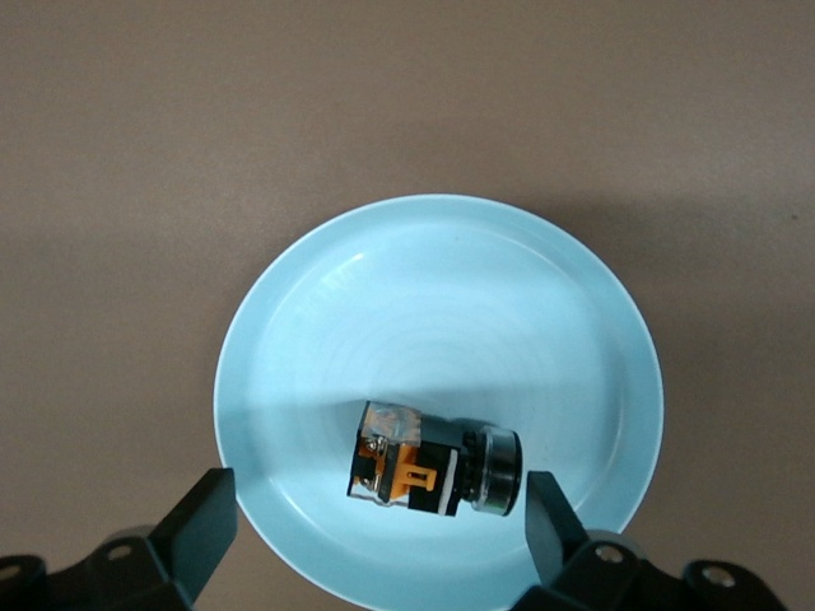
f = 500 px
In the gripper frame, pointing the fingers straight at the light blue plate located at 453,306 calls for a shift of 2.8 centimetres right and 6.0 centimetres up.
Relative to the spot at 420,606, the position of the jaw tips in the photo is higher.
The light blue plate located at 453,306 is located 8.5 centimetres from the end effector's fingertips.
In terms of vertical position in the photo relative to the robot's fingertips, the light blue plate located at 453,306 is further up.
